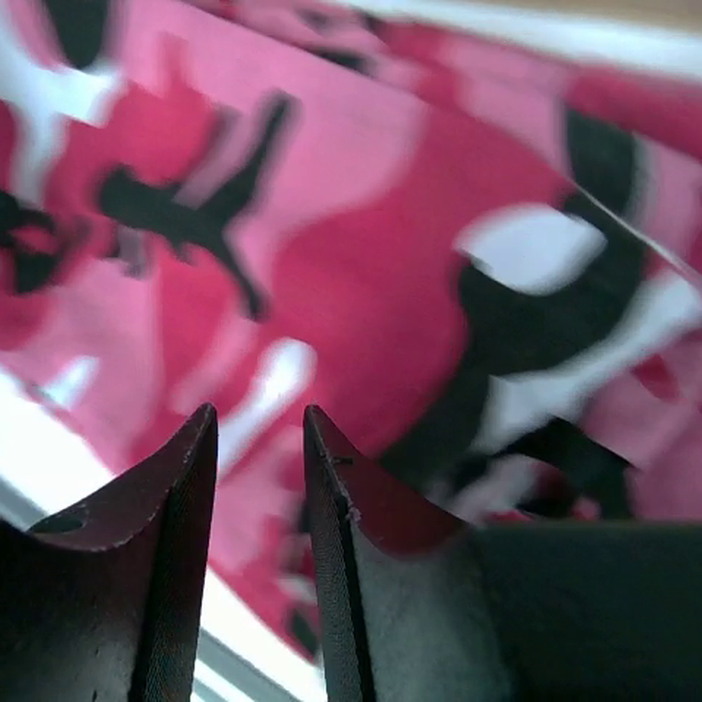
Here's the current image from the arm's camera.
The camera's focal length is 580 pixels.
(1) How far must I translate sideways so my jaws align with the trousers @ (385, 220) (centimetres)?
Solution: 4.3 centimeters to the right
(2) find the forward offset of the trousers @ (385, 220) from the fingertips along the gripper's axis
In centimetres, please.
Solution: about 7.9 centimeters
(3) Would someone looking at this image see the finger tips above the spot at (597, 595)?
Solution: yes
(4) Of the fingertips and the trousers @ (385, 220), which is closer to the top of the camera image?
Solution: the trousers @ (385, 220)
